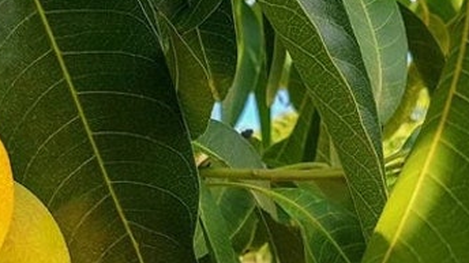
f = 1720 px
- Tell me the distance from the viewpoint to the leaf stem located at [276, 173].
1. 29 in
2. 41 in
- 2
